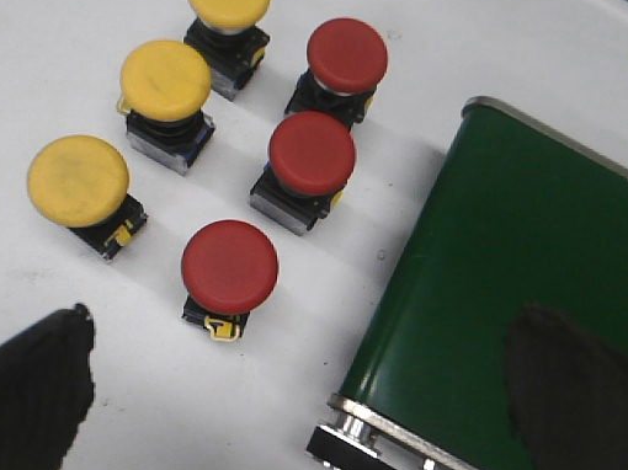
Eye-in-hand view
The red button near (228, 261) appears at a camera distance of 9in.
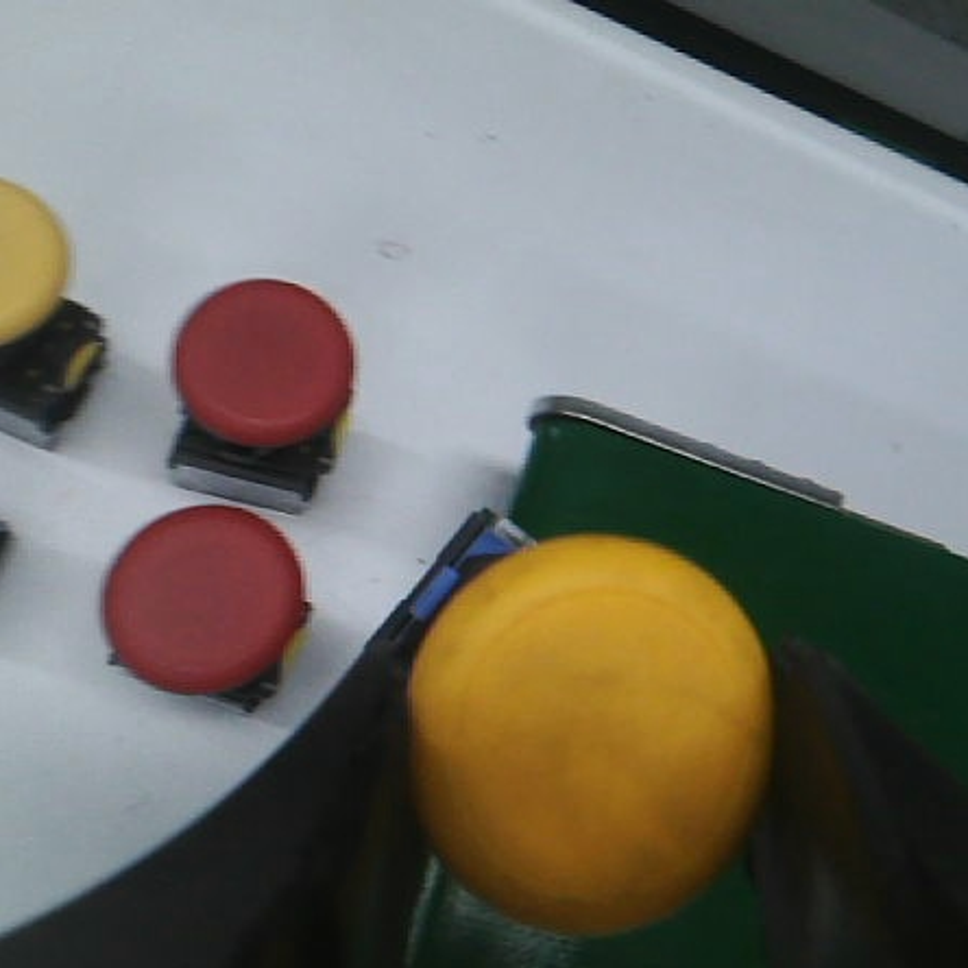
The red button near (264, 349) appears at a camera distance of 9in.
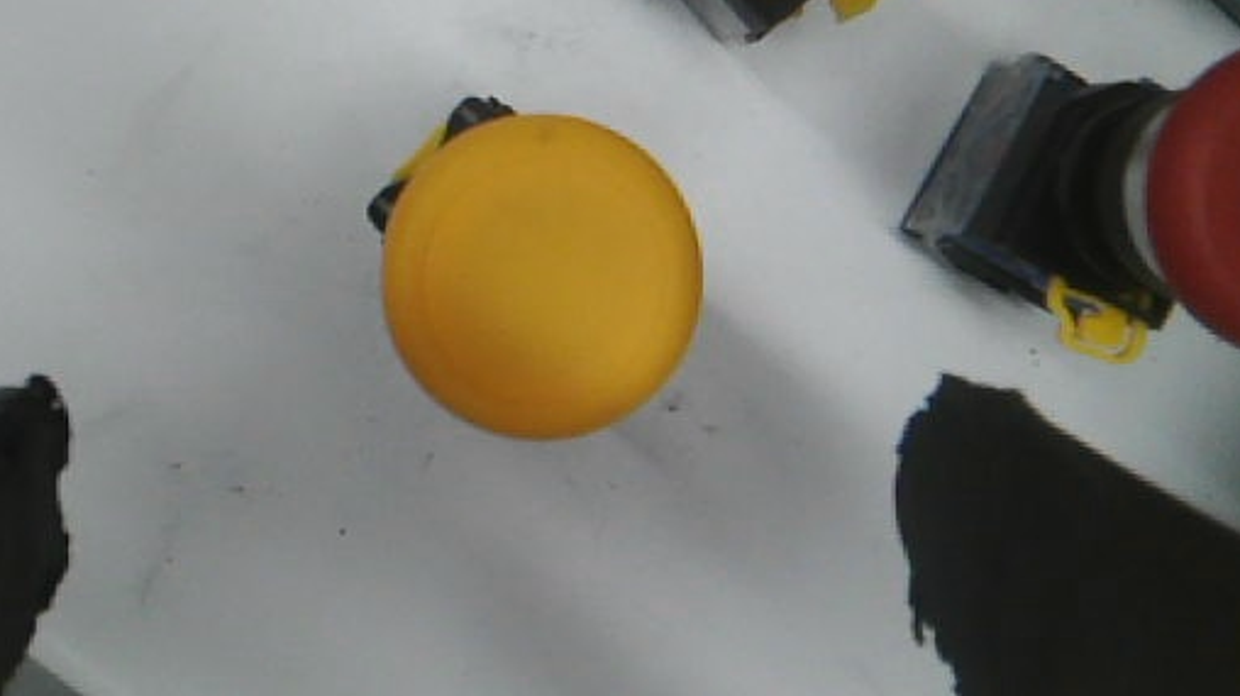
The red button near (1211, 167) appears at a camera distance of 6in.
